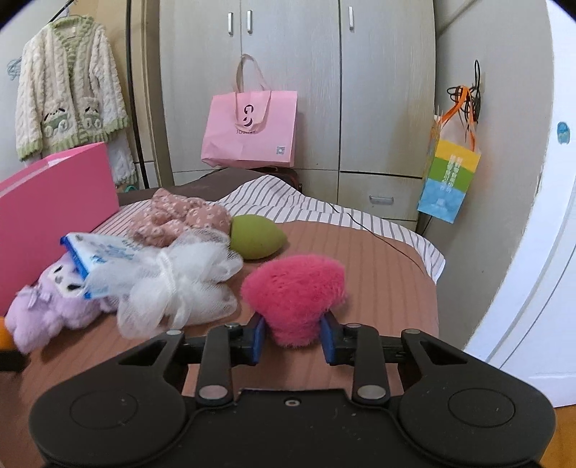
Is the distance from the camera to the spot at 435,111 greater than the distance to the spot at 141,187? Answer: no
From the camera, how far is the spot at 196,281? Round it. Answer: From the lens, the spot at 196,281 is about 6in away.
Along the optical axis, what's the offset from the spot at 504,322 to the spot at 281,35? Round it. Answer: The depth of the spot at 281,35 minus the depth of the spot at 504,322 comes out to 11in.
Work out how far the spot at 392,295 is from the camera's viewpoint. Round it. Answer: The spot at 392,295 has a depth from the camera of 8in.
